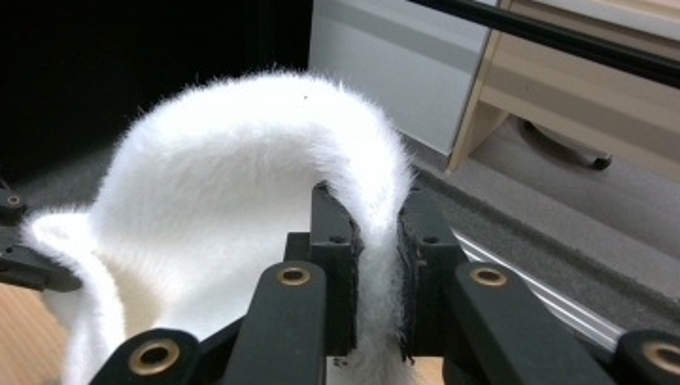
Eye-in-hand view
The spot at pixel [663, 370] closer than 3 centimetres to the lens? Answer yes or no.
No
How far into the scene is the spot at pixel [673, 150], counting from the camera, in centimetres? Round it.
Approximately 111 centimetres.
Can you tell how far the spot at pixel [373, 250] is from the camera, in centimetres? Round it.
Roughly 9 centimetres from the viewpoint.
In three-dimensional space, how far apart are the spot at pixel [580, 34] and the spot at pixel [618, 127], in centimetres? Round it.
Just about 46 centimetres.
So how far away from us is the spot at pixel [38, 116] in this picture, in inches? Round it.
Around 49 inches.
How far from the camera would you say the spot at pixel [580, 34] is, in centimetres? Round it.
The depth is 84 centimetres.
